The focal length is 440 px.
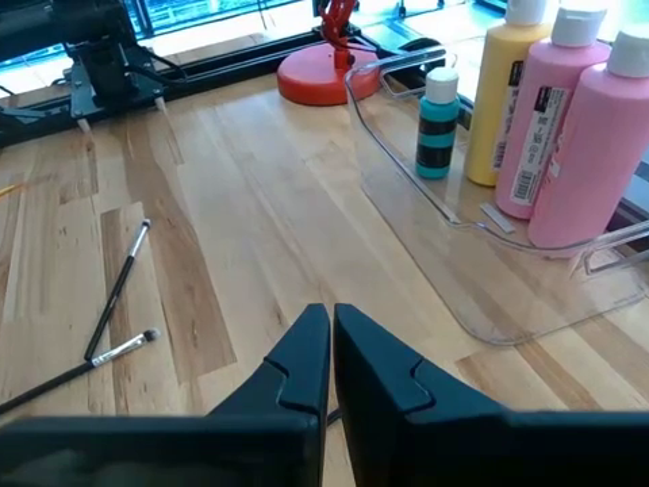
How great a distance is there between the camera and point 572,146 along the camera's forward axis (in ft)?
0.972

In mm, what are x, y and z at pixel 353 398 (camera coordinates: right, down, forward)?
(5, 29, 82)

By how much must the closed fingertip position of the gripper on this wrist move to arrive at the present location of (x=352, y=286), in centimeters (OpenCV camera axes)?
(1.9, 1.5, 24.3)

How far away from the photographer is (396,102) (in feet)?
1.838

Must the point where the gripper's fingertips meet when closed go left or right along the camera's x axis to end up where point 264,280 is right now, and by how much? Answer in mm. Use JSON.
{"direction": "left", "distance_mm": 53}

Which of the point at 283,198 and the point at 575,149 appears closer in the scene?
the point at 575,149

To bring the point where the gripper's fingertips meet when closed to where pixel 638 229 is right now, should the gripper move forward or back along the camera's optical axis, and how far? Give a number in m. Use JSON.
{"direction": "forward", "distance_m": 0.128}

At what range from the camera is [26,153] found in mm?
547

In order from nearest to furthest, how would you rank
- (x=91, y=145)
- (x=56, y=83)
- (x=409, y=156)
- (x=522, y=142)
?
(x=522, y=142)
(x=409, y=156)
(x=91, y=145)
(x=56, y=83)

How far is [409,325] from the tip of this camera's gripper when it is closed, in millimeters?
225

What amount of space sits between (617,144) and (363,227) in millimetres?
195

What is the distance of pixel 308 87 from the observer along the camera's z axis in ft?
1.844

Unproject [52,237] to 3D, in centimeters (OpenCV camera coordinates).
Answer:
(-27.5, -0.6, 42.1)

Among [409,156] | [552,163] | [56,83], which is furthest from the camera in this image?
[56,83]

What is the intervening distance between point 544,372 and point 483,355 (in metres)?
0.037

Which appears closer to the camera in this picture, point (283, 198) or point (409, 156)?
point (283, 198)

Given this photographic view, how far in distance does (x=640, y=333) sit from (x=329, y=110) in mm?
399

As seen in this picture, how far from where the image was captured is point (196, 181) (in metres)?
0.470

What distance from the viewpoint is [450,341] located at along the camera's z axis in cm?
31.2

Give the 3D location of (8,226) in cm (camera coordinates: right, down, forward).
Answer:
(-33.6, -1.8, 43.9)

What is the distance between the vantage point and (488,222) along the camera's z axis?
393 millimetres

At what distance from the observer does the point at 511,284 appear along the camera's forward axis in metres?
0.344

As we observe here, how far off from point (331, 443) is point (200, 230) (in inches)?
9.19

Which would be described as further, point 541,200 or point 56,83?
point 56,83

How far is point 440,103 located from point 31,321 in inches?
15.43

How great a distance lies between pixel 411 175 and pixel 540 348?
146 millimetres

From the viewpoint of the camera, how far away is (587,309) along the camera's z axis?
12.70 inches
